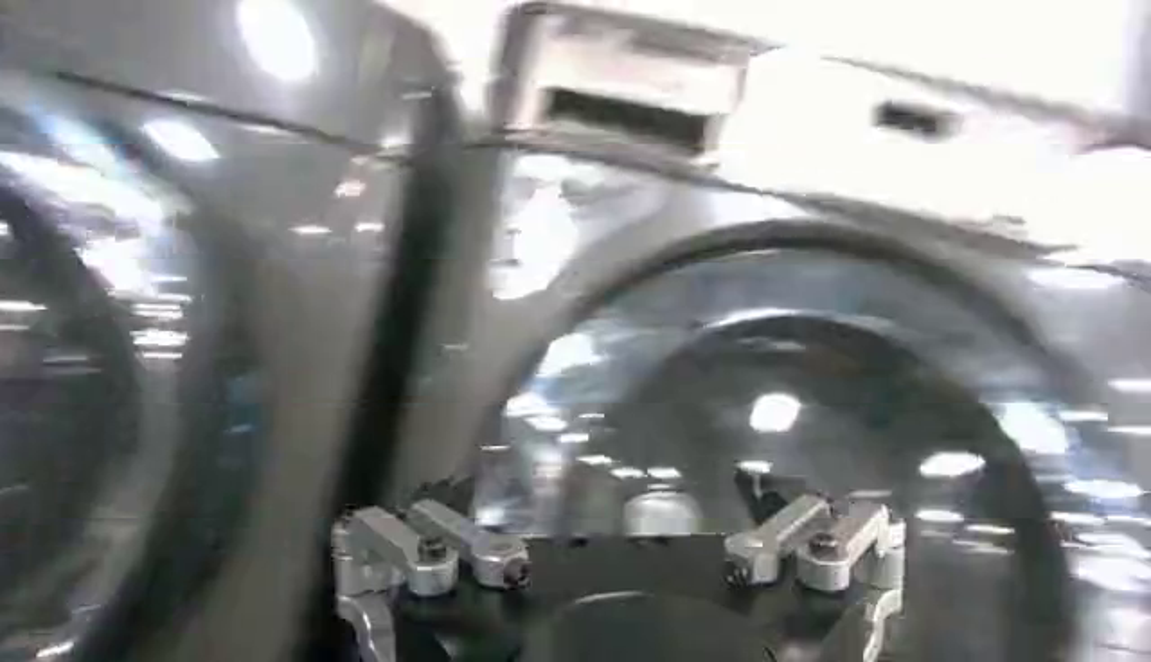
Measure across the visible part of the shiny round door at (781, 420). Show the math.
Physical span ≈ 41.6 cm
Endpoints: (548, 346), (1081, 516)
Apparent span = √((1081 - 548)² + (516 - 346)²) = 559 px
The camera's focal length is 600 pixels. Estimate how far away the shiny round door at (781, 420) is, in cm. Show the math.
Distance = focal length · physical span / apparent span = 600 · 41.6 / 559 = 44.7 cm
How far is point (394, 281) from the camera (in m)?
0.485
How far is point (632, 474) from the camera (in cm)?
45.9
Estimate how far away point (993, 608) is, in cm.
43.1
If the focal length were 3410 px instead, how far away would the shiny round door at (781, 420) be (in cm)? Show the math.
Distance = focal length · physical span / apparent span = 3410 · 41.6 / 559 = 253.8 cm
